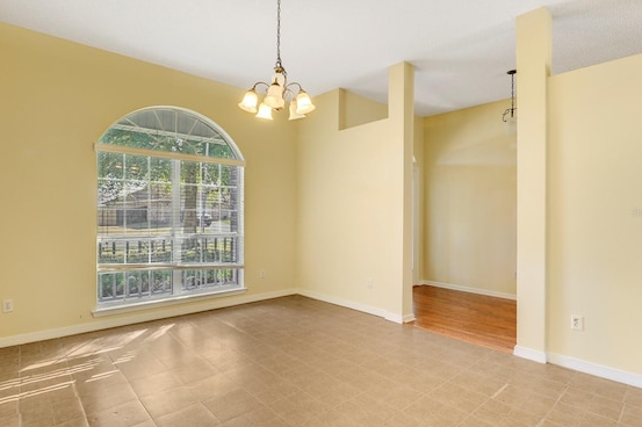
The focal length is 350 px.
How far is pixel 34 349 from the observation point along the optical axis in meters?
3.06

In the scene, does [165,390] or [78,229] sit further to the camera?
[78,229]

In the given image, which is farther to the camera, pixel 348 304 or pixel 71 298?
pixel 348 304

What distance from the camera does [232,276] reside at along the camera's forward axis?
4970 mm

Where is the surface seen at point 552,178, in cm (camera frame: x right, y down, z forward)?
(197, -30, 313)

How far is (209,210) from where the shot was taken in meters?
4.61

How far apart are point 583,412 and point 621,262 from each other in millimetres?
1181

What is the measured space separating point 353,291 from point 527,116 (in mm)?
2835

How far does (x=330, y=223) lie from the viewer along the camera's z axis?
511cm

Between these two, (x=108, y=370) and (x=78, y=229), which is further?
(x=78, y=229)

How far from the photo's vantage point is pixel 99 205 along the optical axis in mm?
3704

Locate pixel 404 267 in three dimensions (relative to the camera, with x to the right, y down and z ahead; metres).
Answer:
(0.98, 0.64, 4.21)

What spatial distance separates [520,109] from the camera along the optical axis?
10.8 ft

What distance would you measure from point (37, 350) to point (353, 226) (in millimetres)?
3645

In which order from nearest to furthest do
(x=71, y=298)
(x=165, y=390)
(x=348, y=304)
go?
(x=165, y=390), (x=71, y=298), (x=348, y=304)

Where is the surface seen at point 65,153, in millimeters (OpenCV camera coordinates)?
(-2621, -612, 3451)

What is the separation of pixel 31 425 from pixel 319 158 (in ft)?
13.9

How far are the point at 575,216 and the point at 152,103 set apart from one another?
4.41 m

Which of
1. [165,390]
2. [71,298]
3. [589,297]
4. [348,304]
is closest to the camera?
[165,390]

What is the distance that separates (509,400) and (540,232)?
1.44 meters

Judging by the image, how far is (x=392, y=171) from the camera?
14.1 ft

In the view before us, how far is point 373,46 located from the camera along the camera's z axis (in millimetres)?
3746

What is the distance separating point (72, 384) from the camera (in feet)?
8.11
